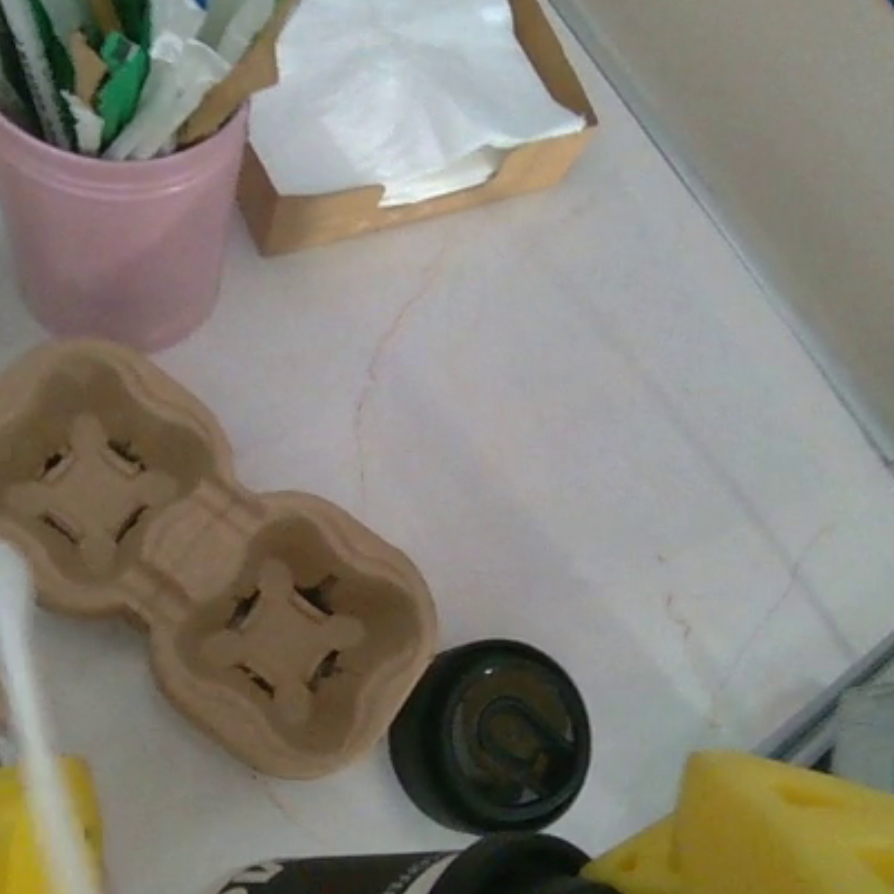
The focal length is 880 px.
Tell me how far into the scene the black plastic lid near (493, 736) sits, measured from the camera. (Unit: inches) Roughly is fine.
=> Somewhere near 15 inches.
